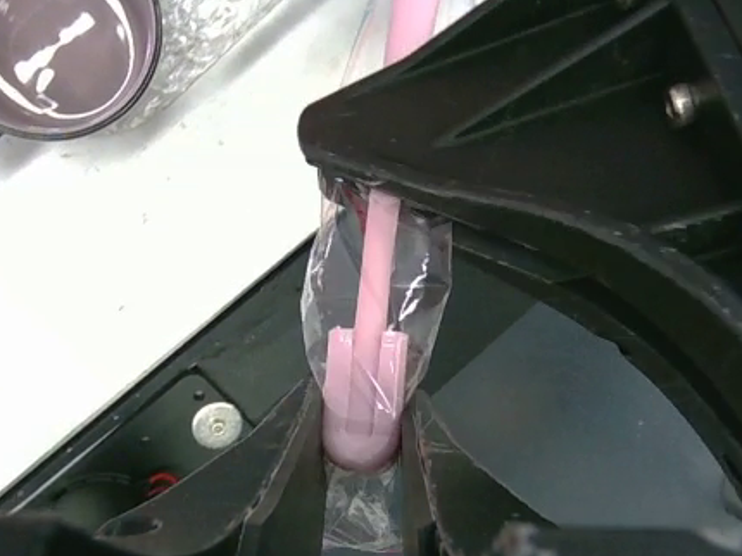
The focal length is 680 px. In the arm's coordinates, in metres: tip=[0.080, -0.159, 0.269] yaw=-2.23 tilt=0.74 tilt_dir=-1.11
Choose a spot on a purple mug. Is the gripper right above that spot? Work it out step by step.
Purple mug: pixel (28, 4)
Spot straight below the gripper: (363, 400)
Gap right in the image ≈ -0.081 m
Gap up in the image ≈ 0.123 m
Image right, in the arm's axes = (cos(yaw), sin(yaw)) = (cos(-2.23), sin(-2.23)) = (-0.612, -0.790)
Image up, in the arm's axes = (-sin(yaw), cos(yaw)) = (0.790, -0.612)
Move = gap right * image right + gap up * image up = -0.081 * (-0.612, -0.790) + 0.123 * (0.790, -0.612) = (0.147, -0.011) m
New position = tip + move = (0.080, -0.159) + (0.147, -0.011) = (0.227, -0.170) m
Distance to move = sqrt(0.147^2 + (-0.011)^2) = 0.147 m
Lined up (within 0.02 m)? 0.147 >= 0.02, so no
